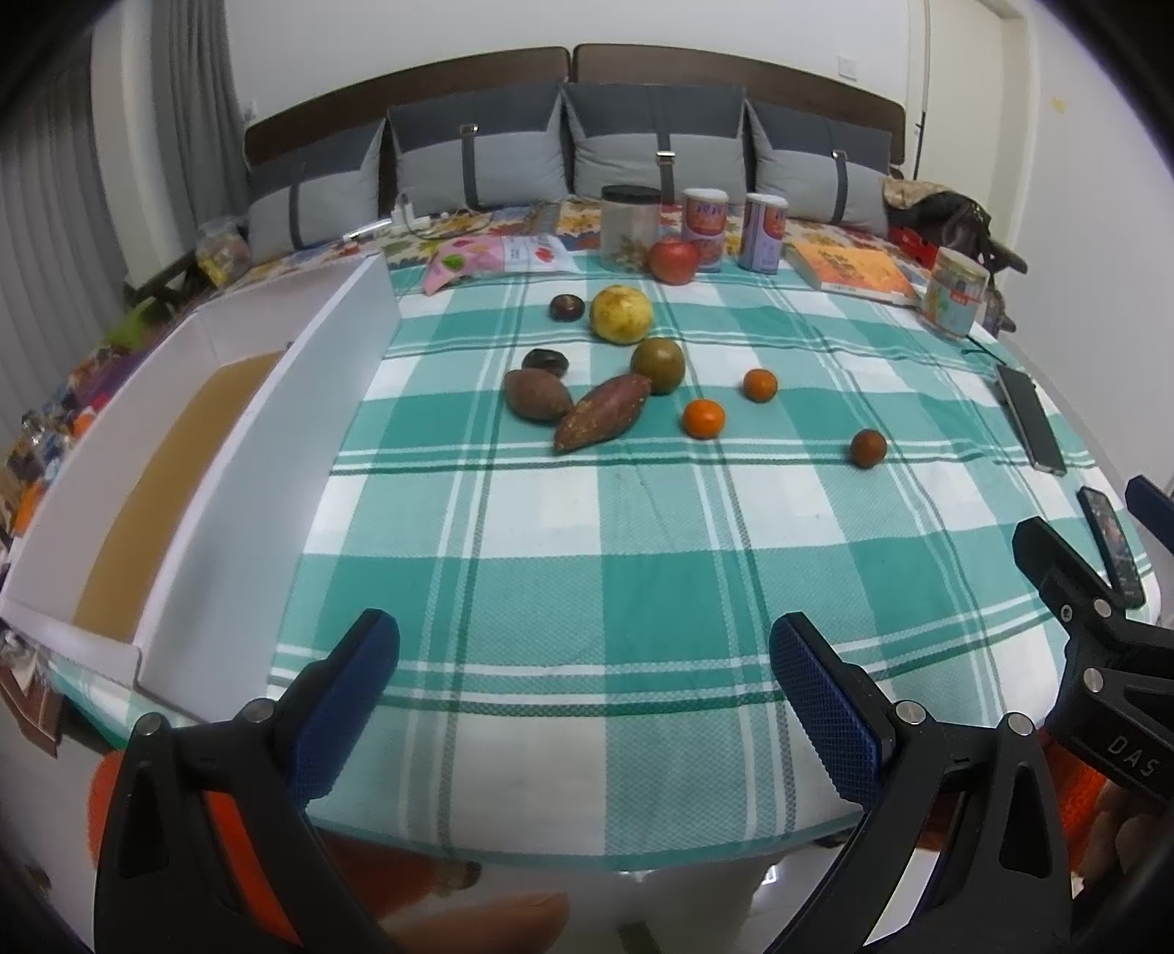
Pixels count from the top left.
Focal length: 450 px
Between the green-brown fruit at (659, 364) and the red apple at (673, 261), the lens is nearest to the green-brown fruit.
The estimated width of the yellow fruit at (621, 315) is 6.3 cm.
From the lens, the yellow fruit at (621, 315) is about 41.0 cm away.
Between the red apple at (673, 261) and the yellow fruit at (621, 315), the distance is 18.3 cm.
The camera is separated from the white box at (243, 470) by 21.5 cm.
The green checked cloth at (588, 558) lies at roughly 27.4 cm from the camera.
